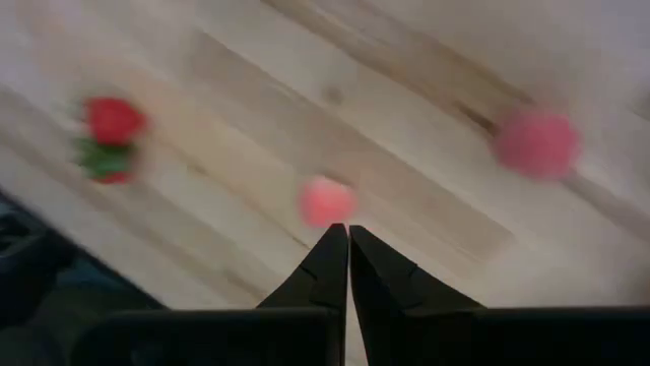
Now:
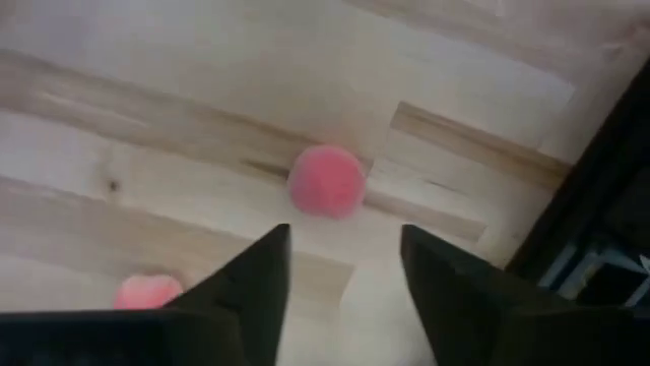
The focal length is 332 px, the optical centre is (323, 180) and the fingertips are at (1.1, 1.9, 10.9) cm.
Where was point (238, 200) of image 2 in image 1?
[435, 139]
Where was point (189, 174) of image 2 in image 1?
[401, 103]
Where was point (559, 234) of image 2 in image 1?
out of view
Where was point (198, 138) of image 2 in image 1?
[417, 69]
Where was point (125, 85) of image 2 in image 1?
[374, 6]
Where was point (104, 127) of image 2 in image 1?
[342, 41]
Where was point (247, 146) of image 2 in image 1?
[462, 89]
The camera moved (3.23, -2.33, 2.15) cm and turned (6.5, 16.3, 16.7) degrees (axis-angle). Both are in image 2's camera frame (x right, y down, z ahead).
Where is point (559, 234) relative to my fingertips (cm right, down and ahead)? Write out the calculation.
Same point in image 1: out of view, so can't triangulate
Depth by eye ≈ 15.3 cm
Right of the camera = (x − centre x) × depth / focal length = (559 − 323) × 15.3 / 332 = 10.9 cm
Down from the camera = (y − centre y) × depth / focal length = (234 − 180) × 15.3 / 332 = 2.5 cm
From the fingertips = (right, down, depth) − fingertips = (10.9, 2.5, 15.3) − (1.1, 1.9, 10.9) = (9.8, 0.6, 4.4) cm
Between the fingers? no
